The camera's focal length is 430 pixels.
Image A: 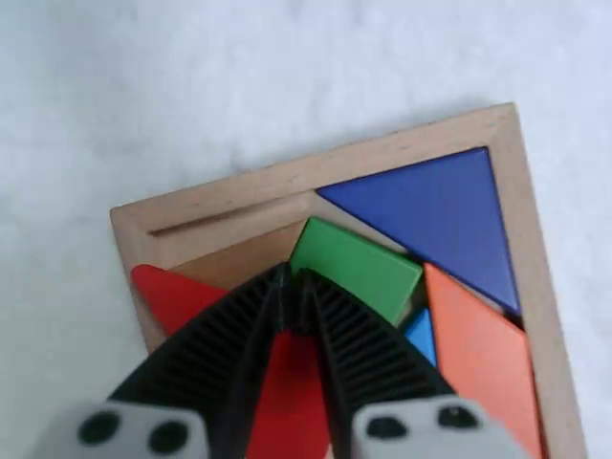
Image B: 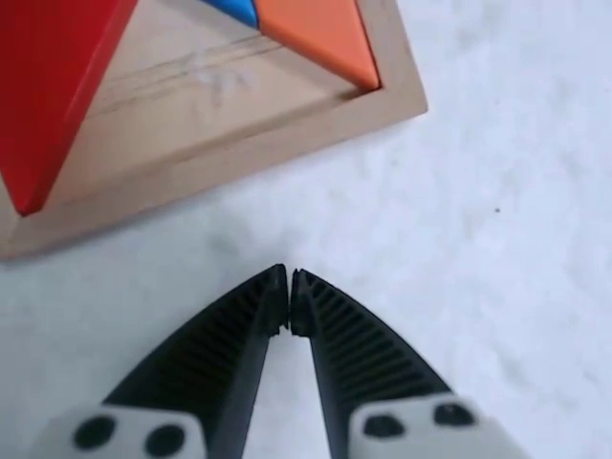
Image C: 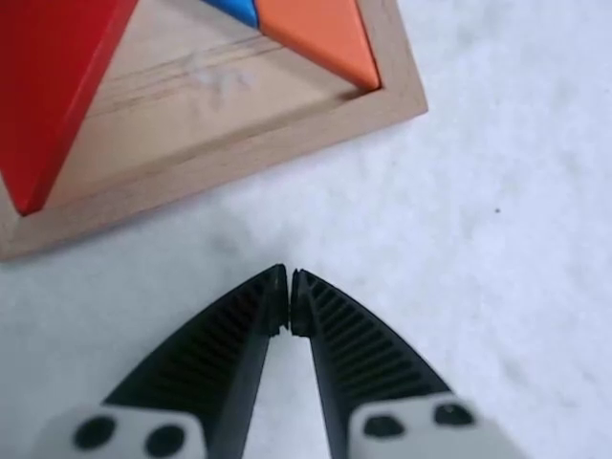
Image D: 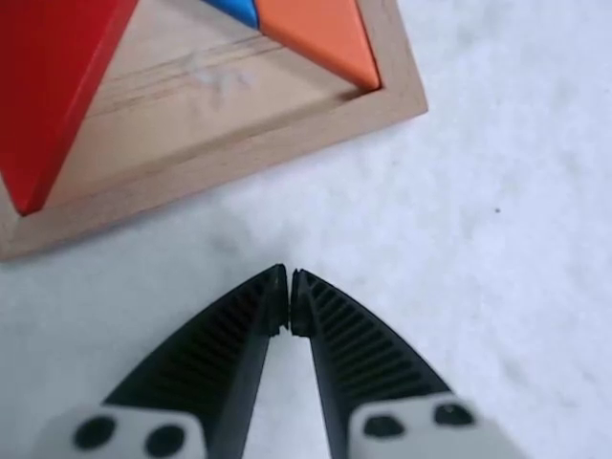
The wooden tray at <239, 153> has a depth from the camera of 13.5 cm.
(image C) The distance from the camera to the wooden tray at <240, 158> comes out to 13.4 cm.
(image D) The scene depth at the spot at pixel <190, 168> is 13.4 cm.
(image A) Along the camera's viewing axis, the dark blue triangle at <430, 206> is 12.9 cm out.
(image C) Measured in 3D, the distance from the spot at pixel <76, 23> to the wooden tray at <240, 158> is 6.3 cm.
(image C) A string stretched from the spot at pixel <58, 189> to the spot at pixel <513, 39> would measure 16.3 cm.
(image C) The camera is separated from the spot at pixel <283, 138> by 13.4 cm.
